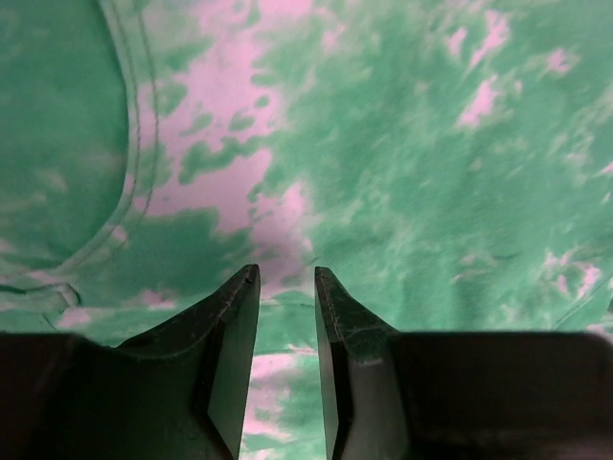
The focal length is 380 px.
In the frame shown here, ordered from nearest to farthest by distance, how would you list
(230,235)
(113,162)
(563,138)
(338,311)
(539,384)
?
1. (539,384)
2. (338,311)
3. (113,162)
4. (230,235)
5. (563,138)

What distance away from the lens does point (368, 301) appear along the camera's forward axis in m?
0.190

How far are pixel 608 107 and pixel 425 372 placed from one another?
0.727ft

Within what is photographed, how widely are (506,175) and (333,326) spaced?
14.5 cm

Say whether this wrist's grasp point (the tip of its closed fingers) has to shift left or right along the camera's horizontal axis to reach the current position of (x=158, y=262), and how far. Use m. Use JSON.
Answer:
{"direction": "left", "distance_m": 0.049}

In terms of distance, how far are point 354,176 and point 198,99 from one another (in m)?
0.072

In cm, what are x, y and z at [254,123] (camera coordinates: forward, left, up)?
(13.7, 1.6, 4.0)

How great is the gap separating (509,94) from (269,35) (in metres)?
0.112

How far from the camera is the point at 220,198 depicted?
14.5cm

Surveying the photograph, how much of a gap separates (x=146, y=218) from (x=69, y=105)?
0.043 metres

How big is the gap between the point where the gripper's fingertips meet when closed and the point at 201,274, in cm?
3.6

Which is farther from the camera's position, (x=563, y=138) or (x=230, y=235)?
(x=563, y=138)

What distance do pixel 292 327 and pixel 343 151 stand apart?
3.53 inches

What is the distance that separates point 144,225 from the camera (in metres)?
0.137

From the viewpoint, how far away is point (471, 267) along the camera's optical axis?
0.191 meters

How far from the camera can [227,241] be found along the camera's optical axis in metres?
0.154

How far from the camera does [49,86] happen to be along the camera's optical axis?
116mm

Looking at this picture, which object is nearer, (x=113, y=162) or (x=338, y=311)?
(x=338, y=311)

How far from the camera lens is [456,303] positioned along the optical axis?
0.195m

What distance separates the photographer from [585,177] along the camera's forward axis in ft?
0.672

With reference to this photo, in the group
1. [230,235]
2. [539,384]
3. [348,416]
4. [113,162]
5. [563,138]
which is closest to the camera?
[539,384]

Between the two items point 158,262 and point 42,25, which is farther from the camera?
point 158,262

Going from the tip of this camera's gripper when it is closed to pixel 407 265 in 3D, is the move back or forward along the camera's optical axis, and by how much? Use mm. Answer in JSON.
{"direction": "forward", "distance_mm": 38}

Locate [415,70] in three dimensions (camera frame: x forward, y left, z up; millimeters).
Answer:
(151, -47, 66)

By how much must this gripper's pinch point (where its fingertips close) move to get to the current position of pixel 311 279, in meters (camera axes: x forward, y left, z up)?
(0.028, -0.011, -0.005)

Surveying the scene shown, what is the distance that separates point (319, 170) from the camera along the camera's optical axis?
0.157 metres

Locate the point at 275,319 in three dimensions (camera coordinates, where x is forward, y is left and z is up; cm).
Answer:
(18.4, 1.2, -4.2)
